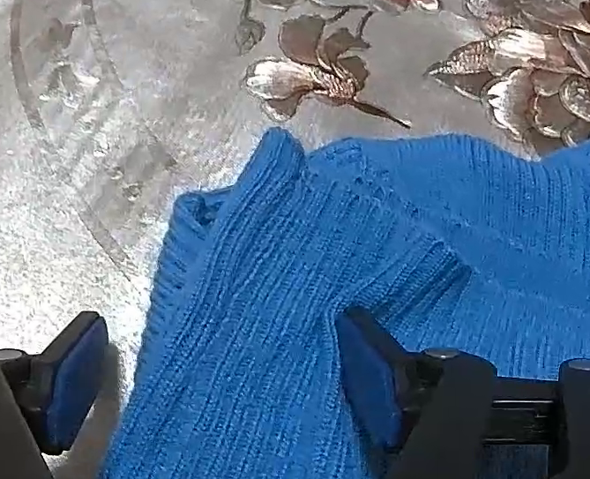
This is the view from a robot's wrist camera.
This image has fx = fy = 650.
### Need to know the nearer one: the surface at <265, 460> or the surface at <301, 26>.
the surface at <265, 460>

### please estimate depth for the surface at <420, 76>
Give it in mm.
roughly 229 millimetres

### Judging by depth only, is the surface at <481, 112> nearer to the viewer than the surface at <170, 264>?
nope

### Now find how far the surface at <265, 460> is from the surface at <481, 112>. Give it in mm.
roughly 147 millimetres

